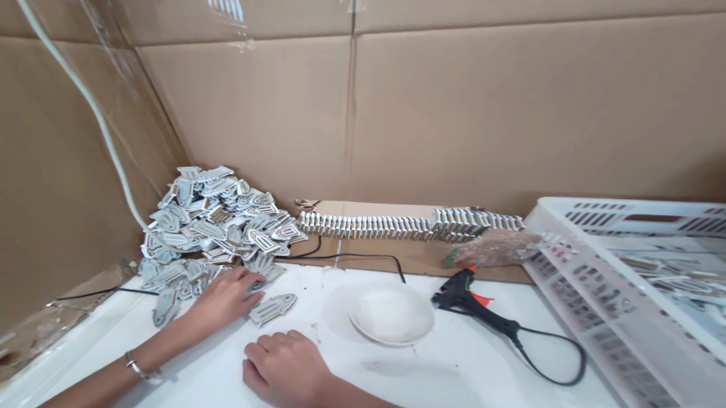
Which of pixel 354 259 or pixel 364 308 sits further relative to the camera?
pixel 354 259

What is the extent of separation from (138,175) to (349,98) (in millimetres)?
413

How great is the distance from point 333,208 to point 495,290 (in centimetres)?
41.8

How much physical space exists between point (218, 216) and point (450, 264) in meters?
0.46

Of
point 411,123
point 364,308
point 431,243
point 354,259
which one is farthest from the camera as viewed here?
point 431,243

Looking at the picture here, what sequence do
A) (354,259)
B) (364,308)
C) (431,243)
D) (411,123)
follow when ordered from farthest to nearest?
1. (431,243)
2. (354,259)
3. (411,123)
4. (364,308)

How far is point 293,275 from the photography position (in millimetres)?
430

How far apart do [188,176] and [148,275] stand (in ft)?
0.85

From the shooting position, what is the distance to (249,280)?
1.137ft

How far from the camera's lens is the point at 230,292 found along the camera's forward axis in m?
0.30

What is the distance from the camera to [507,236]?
441 millimetres

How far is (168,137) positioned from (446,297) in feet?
2.09

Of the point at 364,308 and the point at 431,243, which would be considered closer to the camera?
the point at 364,308

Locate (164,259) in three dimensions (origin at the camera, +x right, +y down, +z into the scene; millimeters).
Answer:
(-384, 142, 399)

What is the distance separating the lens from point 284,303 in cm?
35.3

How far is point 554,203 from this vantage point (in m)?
0.49

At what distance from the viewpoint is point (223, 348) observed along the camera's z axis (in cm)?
29.6

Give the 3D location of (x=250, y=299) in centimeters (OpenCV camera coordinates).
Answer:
(-17.7, 20.1, 34.6)

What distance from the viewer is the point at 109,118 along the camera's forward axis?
31.5cm

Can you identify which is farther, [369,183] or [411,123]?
[369,183]

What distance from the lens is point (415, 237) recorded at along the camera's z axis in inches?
21.62

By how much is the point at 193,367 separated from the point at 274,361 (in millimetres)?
130

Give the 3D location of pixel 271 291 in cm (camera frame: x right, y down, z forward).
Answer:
(-15.9, 20.3, 38.7)
